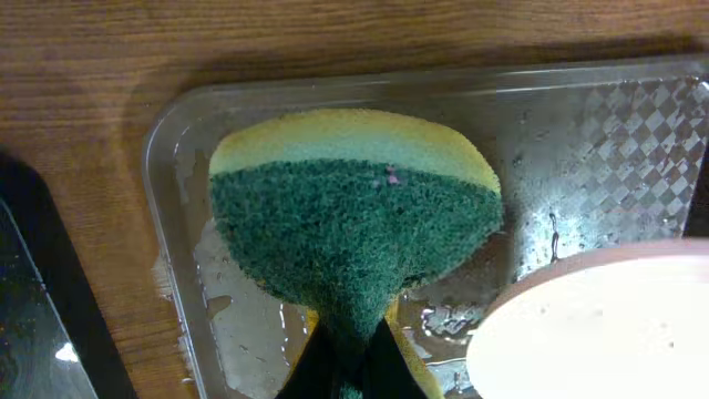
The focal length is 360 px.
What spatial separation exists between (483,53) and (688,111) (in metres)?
0.17

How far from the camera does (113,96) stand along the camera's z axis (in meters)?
0.20

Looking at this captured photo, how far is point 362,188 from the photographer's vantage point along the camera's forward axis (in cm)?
6.9

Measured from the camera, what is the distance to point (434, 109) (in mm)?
234

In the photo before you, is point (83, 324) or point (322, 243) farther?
point (83, 324)

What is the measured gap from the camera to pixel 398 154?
0.236ft

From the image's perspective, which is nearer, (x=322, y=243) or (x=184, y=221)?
(x=322, y=243)

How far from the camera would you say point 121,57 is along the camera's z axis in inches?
7.90

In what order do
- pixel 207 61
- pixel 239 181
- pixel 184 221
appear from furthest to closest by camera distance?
pixel 184 221, pixel 207 61, pixel 239 181

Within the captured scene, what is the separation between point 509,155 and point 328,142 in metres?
0.21

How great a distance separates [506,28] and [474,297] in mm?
196

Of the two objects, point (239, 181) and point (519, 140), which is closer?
point (239, 181)

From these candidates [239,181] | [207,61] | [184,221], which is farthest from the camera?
[184,221]

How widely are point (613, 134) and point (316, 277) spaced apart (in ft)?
0.90

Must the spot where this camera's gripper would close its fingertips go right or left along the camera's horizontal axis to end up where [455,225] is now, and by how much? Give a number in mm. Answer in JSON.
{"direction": "right", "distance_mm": 23}

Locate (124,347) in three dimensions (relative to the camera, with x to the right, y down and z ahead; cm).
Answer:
(-16.5, 10.4, 25.4)

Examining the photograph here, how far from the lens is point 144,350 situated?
0.26 metres

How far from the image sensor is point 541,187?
0.26 metres

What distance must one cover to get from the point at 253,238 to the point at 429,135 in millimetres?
43

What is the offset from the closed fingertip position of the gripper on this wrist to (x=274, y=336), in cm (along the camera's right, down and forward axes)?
(-6.1, 6.8, 17.4)

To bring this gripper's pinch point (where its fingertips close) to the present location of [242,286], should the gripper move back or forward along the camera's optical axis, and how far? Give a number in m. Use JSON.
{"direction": "forward", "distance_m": 0.158}

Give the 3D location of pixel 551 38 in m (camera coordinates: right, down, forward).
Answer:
(0.127, -0.106, 0.232)

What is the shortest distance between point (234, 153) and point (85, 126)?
192 mm

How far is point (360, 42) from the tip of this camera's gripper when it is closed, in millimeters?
177

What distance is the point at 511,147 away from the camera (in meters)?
0.25

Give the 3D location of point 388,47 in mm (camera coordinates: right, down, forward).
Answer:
(19, -94, 219)

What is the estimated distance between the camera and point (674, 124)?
263 millimetres
